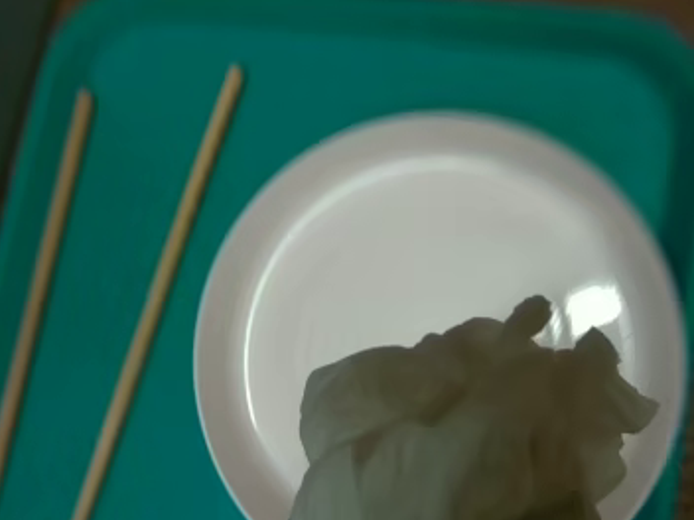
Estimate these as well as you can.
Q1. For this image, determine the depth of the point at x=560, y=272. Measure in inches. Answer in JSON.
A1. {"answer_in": 9.7}

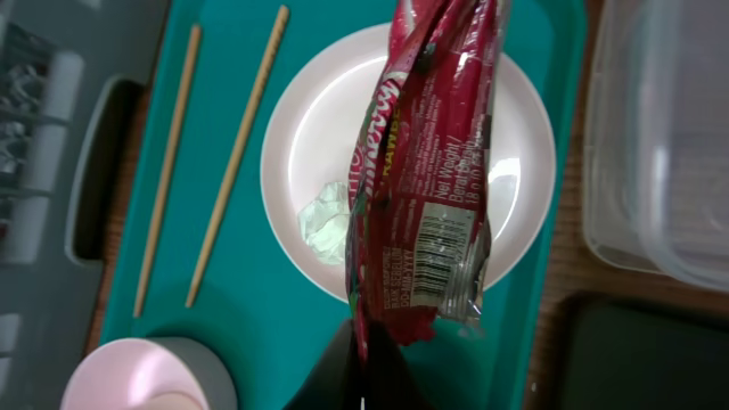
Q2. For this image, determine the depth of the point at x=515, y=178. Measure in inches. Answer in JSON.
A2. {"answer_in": 9.1}

